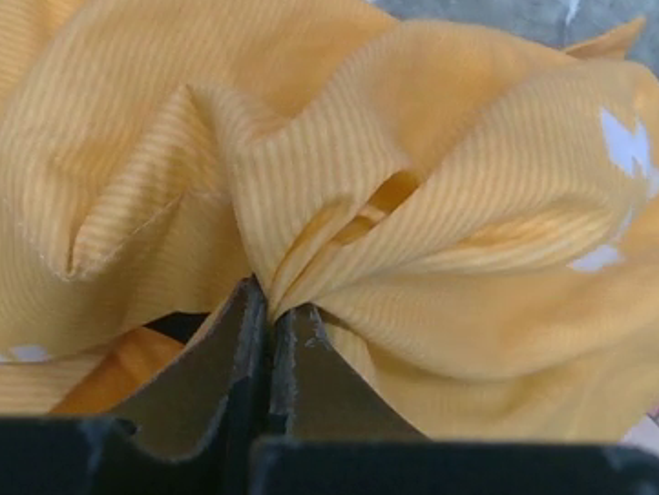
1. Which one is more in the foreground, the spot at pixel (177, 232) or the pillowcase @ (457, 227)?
pillowcase @ (457, 227)
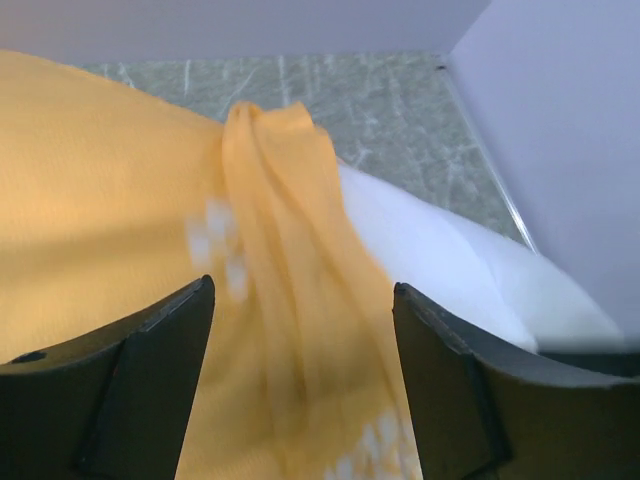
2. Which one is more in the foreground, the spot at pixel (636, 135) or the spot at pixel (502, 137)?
spot at pixel (636, 135)
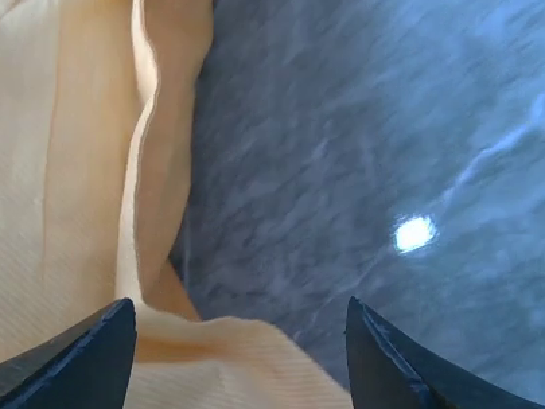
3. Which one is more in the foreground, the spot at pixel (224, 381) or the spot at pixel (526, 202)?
spot at pixel (224, 381)
